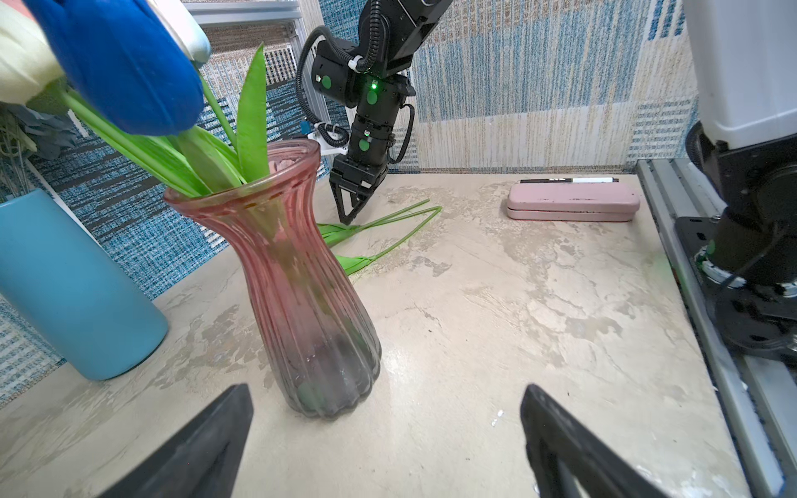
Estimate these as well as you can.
**Question:** Tell me the distance from the viewpoint to the pink case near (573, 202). [centimeters]
**Answer:** about 41.2 cm

**Question:** Would lining up on the pink case mean heading right? Reply YES or NO.
**Answer:** YES

